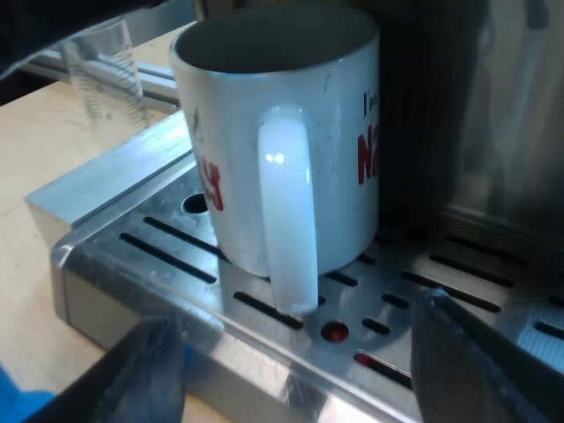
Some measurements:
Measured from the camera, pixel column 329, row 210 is 216 millimetres away.
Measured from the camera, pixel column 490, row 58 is 208 millimetres away.
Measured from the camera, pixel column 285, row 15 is 236 millimetres away.
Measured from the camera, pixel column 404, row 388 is 190 millimetres away.
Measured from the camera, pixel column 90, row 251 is 268 millimetres away.
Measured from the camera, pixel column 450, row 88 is 225 millimetres away.
